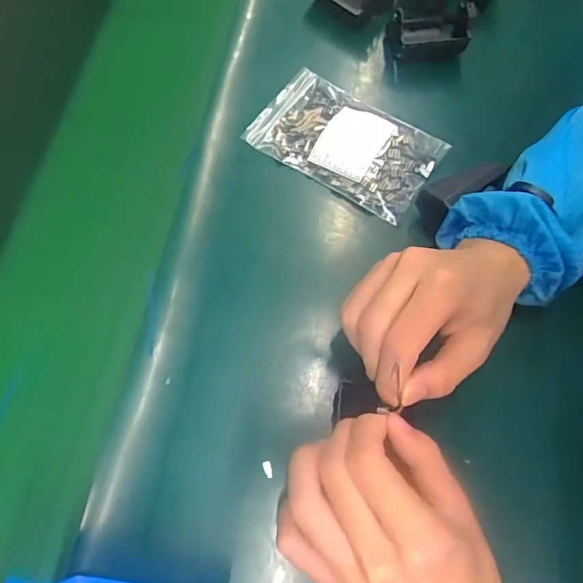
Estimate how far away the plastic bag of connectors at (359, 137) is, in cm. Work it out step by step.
Opposite edges: (271, 100), (423, 185)
Physical span ≈ 14.9 cm
Span in pixels = √((423 − 271)² + (185 − 100)²) = 174 px
Focal length ≈ 470 px
Distance from the camera = focal length × physical span / span in pixels = 470 × 14.9 / 174 = 40.2 cm
